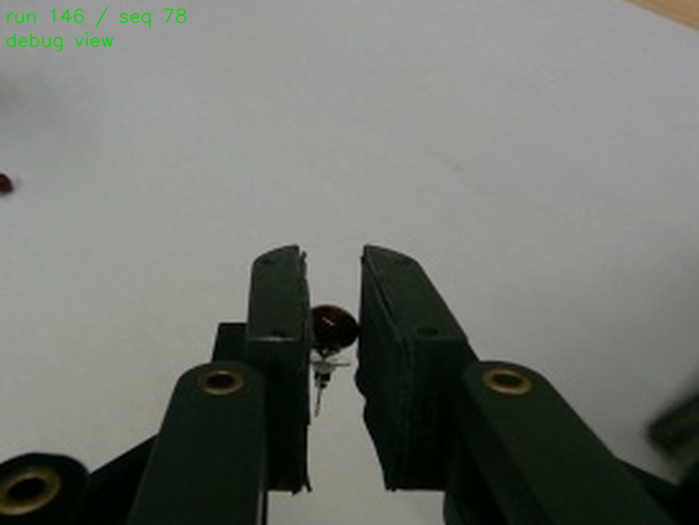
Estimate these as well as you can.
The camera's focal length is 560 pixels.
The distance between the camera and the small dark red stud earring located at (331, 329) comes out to 9.5 centimeters.
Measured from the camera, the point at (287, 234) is 26.7 centimeters away.
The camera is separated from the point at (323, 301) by 24.7 centimeters.
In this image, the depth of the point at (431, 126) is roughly 30.7 centimeters.
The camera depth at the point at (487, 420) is 6.5 centimeters.
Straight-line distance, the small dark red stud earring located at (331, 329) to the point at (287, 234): 17.6 centimeters.
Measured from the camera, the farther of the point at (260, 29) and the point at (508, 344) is the point at (260, 29).
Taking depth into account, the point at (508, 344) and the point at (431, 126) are 13.0 centimeters apart.
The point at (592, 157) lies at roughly 29.3 centimeters from the camera.
